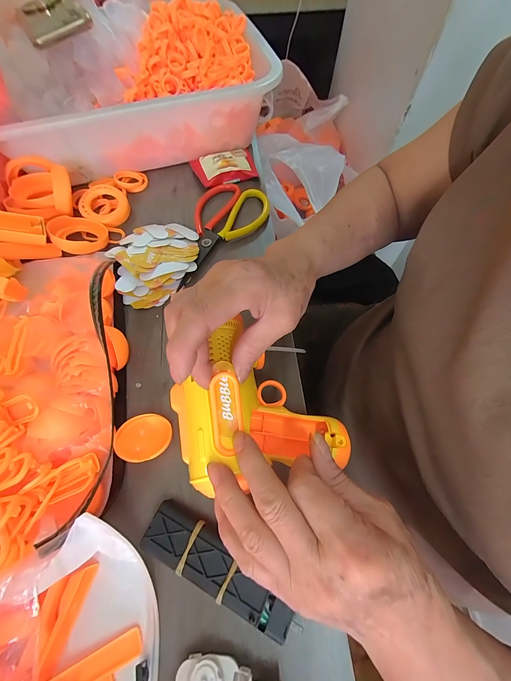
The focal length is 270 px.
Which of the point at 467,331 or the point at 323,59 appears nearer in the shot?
the point at 467,331

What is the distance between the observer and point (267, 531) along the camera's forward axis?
13.9cm

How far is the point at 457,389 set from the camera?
158 mm

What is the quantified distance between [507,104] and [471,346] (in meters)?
0.16

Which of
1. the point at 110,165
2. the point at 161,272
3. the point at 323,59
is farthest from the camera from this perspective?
the point at 323,59

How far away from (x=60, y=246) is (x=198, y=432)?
26.0 centimetres

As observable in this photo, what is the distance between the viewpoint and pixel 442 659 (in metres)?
0.13

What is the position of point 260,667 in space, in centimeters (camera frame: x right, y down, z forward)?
(0.3, 21.0, 17.2)

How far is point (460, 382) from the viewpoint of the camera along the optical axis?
15.7cm

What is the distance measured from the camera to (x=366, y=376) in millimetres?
268

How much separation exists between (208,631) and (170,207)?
0.42m

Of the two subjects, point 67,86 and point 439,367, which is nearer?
point 439,367

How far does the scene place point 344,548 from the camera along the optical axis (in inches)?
4.83

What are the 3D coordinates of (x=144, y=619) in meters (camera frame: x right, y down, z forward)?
(-0.076, 0.191, 0.184)

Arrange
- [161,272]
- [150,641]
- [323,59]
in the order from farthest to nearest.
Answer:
[323,59] → [161,272] → [150,641]

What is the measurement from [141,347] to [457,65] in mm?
628

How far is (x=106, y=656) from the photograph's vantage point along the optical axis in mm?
173

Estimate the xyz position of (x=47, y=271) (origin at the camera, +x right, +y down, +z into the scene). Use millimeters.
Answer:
(-223, -74, 289)

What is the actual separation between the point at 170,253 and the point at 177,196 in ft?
0.39

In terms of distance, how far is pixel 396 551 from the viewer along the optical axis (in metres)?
0.13

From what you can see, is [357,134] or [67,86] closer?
[67,86]

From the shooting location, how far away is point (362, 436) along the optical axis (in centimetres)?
26.4

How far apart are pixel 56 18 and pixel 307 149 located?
40.9 centimetres
